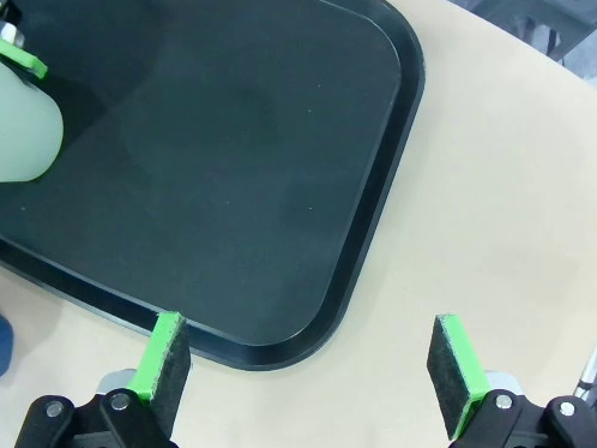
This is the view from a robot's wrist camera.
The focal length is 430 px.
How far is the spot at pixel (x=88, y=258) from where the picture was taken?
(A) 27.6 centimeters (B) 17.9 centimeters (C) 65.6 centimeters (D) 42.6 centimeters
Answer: (A) 27.6 centimeters
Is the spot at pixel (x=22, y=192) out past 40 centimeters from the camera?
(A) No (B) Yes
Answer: (A) No
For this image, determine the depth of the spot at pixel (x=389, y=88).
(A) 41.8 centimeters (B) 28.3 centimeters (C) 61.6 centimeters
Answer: (B) 28.3 centimeters
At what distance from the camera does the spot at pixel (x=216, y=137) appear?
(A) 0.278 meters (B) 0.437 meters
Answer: (A) 0.278 meters
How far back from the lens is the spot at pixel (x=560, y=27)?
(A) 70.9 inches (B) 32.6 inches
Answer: (B) 32.6 inches
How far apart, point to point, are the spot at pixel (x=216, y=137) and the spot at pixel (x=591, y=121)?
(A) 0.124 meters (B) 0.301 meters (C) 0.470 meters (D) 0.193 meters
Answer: (B) 0.301 meters
